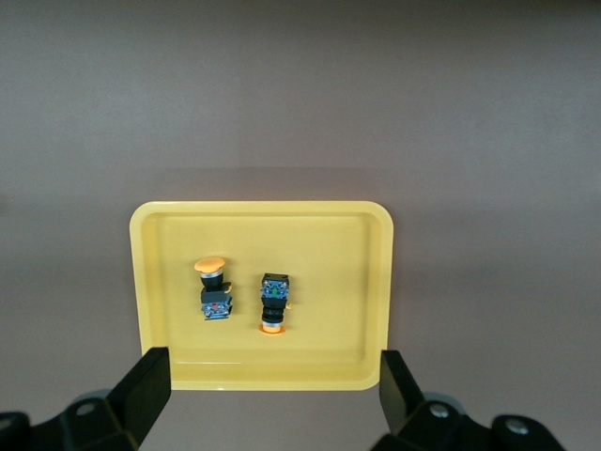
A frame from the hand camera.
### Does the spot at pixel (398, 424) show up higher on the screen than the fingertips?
No.

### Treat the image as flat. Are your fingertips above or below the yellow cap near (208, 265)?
The fingertips appear below the yellow cap near (208, 265) in the image.

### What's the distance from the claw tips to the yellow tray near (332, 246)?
Around 33.1 centimetres, I'd say.

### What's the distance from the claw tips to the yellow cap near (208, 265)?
Around 31.9 centimetres, I'd say.

